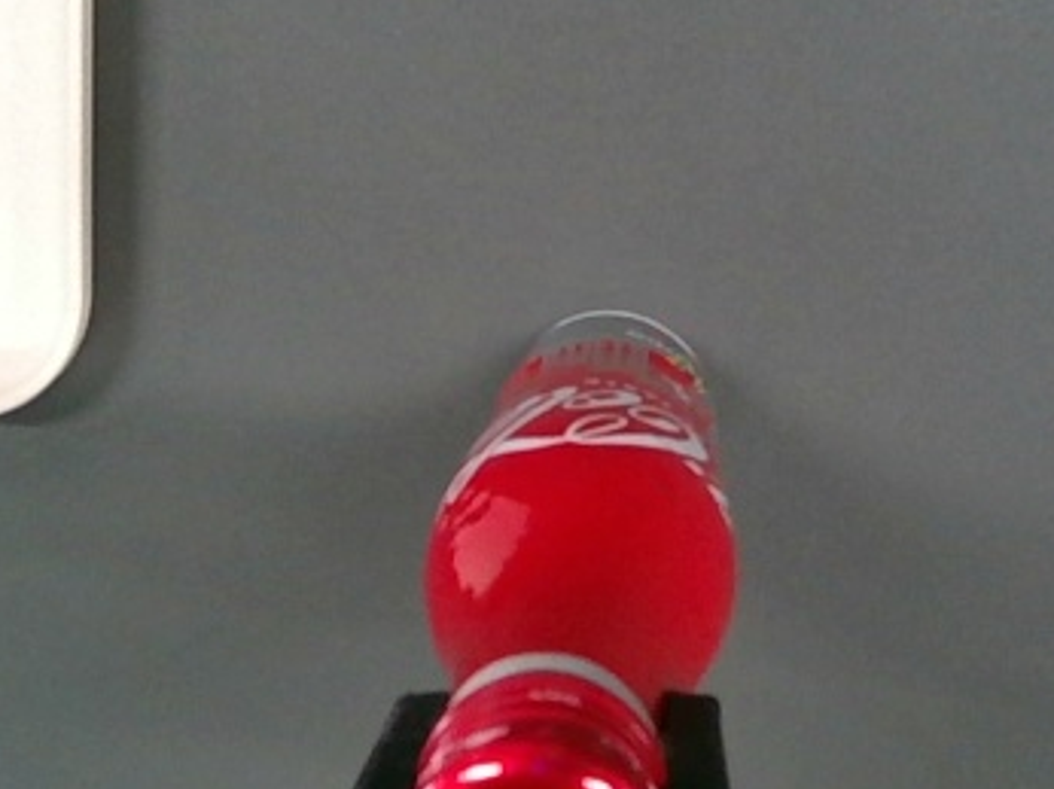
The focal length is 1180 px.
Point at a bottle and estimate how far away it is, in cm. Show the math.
Location: (583, 546)
Edge pixels: (429, 609), (698, 676)
Apparent span = sqrt((698 - 429)**2 + (676 - 609)**2) = 277 px
True span ~ 4.2 cm
Distance from the camera = focal length * true span / apparent span = 1180 * 4.2 / 277 = 17.9 cm
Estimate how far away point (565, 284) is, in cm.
29.3
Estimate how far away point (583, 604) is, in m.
0.162
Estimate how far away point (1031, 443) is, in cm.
29.9
